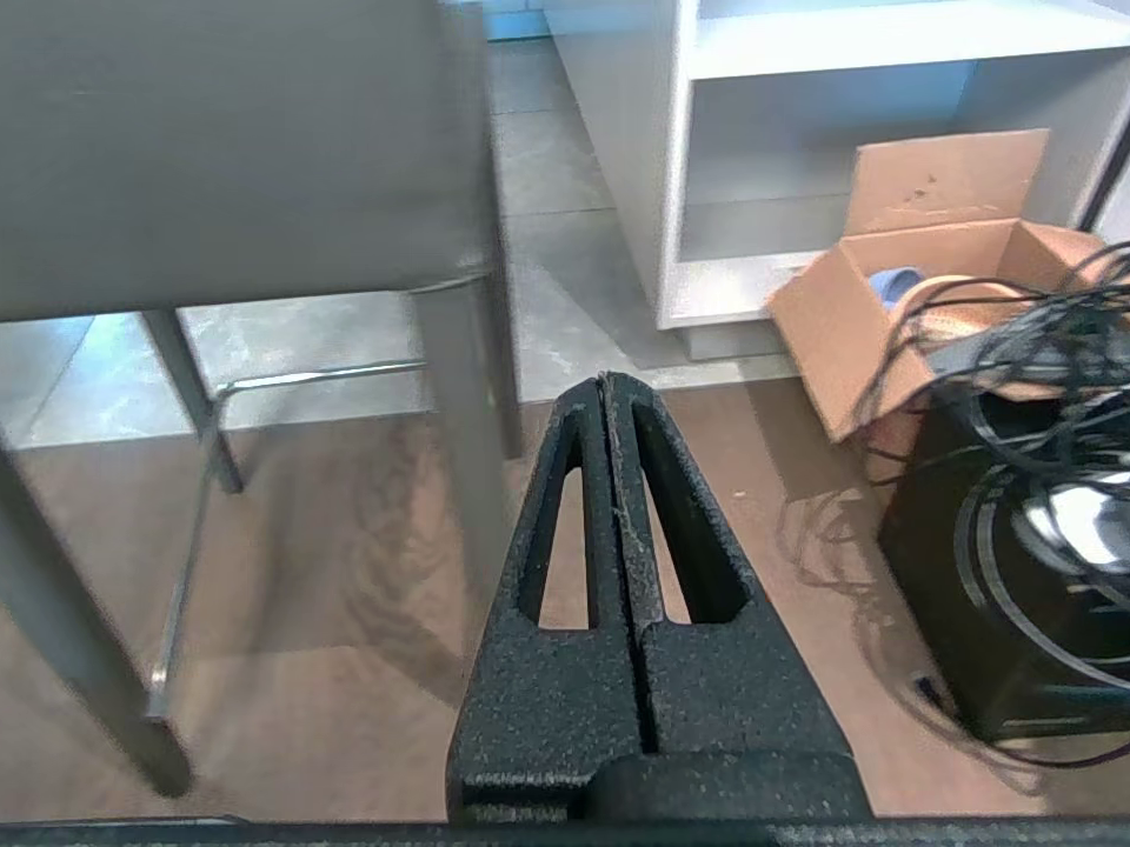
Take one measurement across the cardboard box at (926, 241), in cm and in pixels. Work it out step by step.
Real span ≈ 40.0 cm
Endpoints: (790, 347), (1042, 152)
Span in pixels = √((1042 − 790)² + (347 − 152)²) = 319 px
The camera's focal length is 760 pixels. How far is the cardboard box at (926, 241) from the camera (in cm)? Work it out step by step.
Depth = focal length × real span ÷ span in pixels = 760 × 40.0 ÷ 319 = 95.3 cm
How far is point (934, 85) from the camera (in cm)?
124.4
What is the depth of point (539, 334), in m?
1.272
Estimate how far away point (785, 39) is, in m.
0.916
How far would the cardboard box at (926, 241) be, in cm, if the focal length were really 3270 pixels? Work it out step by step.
Depth = focal length × real span ÷ span in pixels = 3270 × 40.0 ÷ 319 = 410.0 cm
